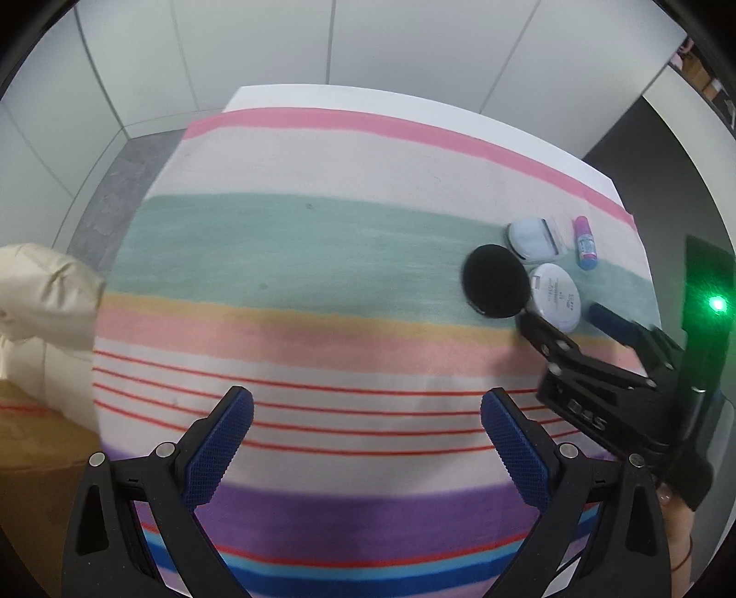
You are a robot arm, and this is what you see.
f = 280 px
Question: What's the depth of the spot at pixel (525, 251) in this frame? Use a full sentence.
Answer: The depth at the spot at pixel (525, 251) is 18.9 centimeters.

Question: what is the distance from camera to the spot at pixel (531, 255) minus the distance to the spot at pixel (464, 481)
Use a full sentence.
Answer: The spot at pixel (531, 255) is farther from the camera than the spot at pixel (464, 481) by 4.0 centimeters.

Question: What's the camera's distance to the spot at pixel (512, 89)? Use a full sentence.
Answer: By my estimate, the spot at pixel (512, 89) is 54.0 centimeters from the camera.

Question: How far from the camera would you say the spot at pixel (287, 192) is? Use a full sentence.
Answer: The depth of the spot at pixel (287, 192) is 18.4 centimeters.

